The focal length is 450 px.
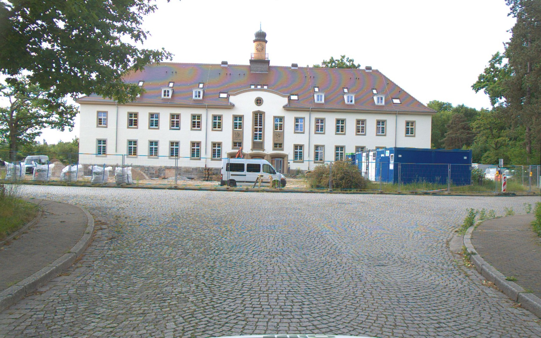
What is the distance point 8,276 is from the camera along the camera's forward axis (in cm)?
596

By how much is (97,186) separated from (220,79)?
142 ft

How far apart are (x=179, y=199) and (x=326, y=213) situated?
716cm

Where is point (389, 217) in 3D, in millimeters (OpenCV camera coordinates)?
(3667, 1577, 14582)

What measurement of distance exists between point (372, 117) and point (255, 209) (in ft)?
173

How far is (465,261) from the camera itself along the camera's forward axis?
814 centimetres

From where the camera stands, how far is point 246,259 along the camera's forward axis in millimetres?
7276

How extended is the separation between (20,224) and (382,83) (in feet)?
217

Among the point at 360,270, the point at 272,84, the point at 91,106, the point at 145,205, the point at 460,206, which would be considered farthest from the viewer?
the point at 272,84

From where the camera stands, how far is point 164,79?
6871 centimetres

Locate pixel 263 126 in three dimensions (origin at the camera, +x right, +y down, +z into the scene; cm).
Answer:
(-159, -546, 6505)

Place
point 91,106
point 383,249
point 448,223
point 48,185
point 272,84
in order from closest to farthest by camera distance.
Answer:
point 383,249 < point 448,223 < point 48,185 < point 91,106 < point 272,84

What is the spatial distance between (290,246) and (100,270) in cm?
346

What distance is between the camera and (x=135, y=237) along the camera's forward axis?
9.75 m

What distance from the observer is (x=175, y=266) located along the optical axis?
7061 mm

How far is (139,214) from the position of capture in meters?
14.1

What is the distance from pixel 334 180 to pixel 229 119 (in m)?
35.3

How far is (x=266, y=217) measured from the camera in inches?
538

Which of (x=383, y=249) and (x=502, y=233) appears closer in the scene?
(x=383, y=249)

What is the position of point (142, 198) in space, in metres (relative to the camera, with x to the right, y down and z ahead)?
(-5.96, 1.37, 20.41)

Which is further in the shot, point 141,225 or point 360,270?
point 141,225

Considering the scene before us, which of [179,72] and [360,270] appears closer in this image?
[360,270]

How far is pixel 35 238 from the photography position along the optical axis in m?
8.77
